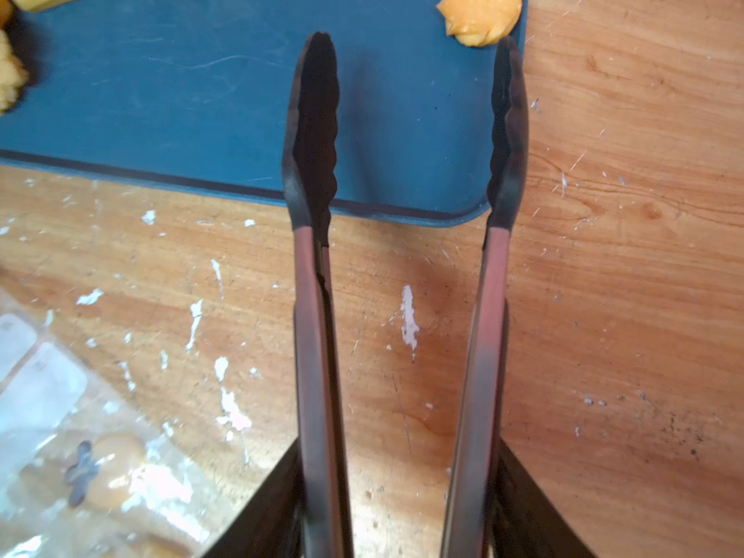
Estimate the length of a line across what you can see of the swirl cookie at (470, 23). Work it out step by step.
Actual size: about 3.5 cm
Edge pixels: (445, 23), (516, 23)
Size in pixels = 516 - 445 = 71 px
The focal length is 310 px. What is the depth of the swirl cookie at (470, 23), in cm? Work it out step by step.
Depth = focal length * actual size / size in pixels = 310 * 3.5 / 71 = 15.3 cm
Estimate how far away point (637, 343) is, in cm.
15.4
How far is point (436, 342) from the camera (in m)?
0.151
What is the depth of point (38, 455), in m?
0.139
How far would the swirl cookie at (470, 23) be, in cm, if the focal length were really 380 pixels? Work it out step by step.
Depth = focal length * actual size / size in pixels = 380 * 3.5 / 71 = 18.7 cm
